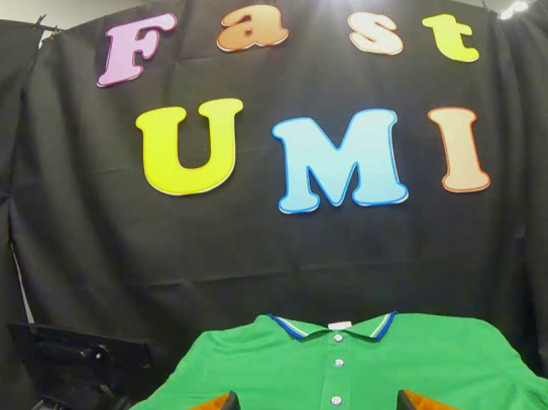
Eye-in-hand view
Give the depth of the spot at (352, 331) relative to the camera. about 327 millimetres
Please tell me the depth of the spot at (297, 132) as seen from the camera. about 917 millimetres
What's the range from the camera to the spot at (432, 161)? about 846 millimetres
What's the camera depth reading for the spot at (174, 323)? about 880 millimetres
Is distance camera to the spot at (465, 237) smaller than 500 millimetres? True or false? false
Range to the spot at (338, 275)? about 868 millimetres
